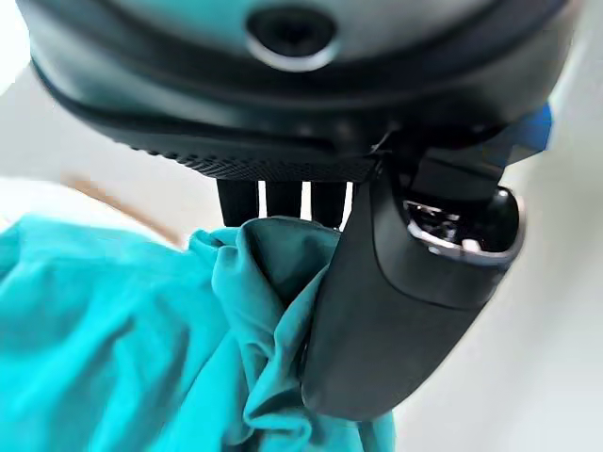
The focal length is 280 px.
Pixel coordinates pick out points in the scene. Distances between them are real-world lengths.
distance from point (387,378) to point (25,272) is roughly 144 millimetres
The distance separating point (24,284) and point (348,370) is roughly 131 millimetres.
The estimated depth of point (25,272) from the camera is 116 millimetres.
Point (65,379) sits 102 millimetres from the camera.
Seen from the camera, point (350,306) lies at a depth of 67 millimetres.
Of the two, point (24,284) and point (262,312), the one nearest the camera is point (262,312).
